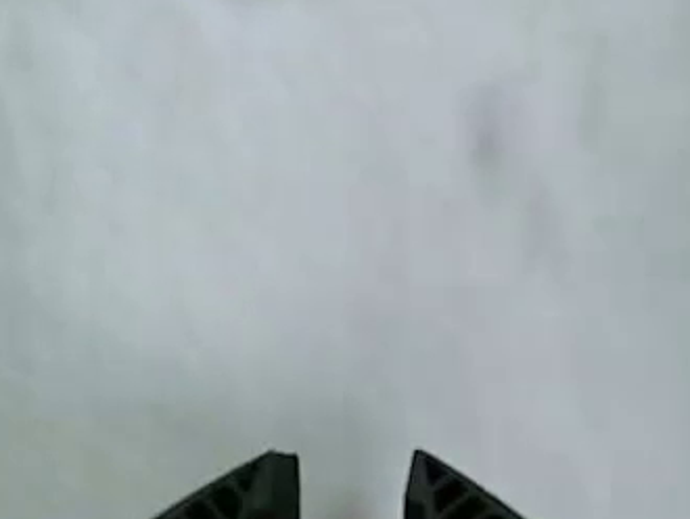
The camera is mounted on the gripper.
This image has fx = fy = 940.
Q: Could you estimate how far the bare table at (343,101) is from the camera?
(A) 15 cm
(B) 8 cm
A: (A) 15 cm
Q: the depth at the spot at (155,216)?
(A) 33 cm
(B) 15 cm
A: (B) 15 cm
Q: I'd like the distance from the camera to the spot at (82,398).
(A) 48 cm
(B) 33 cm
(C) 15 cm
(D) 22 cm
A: (C) 15 cm
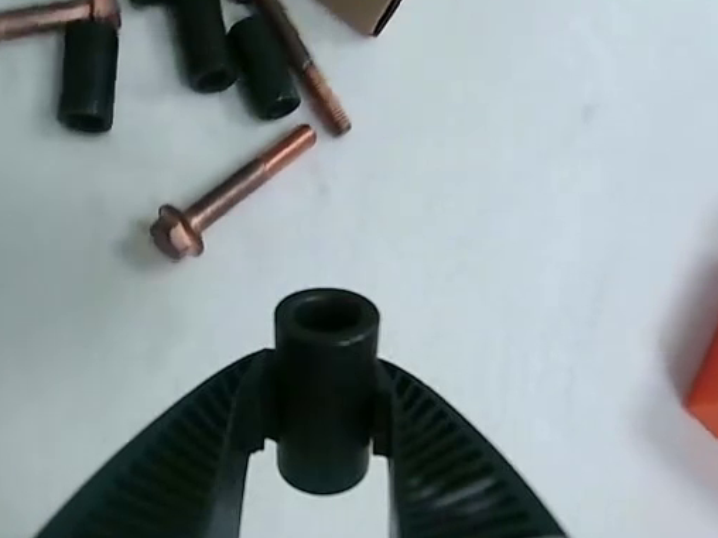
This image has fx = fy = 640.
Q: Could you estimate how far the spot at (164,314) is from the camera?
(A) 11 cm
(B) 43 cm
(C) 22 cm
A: (C) 22 cm
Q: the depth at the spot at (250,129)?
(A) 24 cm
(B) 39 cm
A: (A) 24 cm
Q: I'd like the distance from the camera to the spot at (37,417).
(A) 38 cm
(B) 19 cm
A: (B) 19 cm
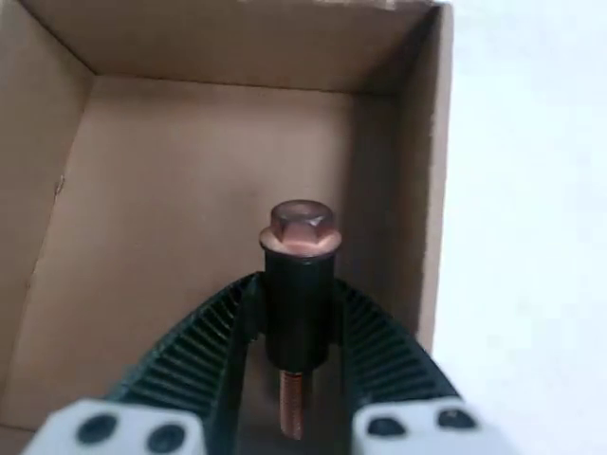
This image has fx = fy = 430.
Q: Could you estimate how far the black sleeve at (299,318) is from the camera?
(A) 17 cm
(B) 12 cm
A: (B) 12 cm
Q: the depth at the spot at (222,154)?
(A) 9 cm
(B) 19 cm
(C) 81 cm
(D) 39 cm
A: (B) 19 cm
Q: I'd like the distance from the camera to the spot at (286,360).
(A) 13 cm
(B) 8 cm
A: (A) 13 cm
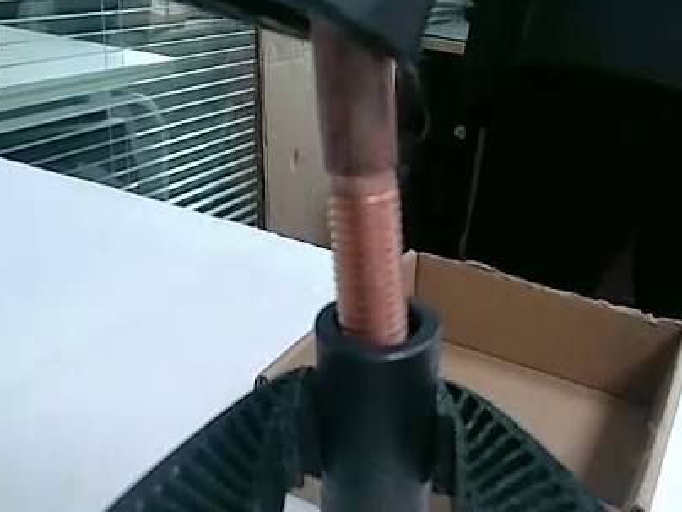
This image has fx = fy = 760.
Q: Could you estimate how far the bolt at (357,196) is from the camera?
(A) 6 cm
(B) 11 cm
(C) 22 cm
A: (B) 11 cm
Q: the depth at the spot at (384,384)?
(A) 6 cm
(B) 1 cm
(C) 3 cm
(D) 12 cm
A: (D) 12 cm
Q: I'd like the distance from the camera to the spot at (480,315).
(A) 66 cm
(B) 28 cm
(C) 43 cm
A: (C) 43 cm
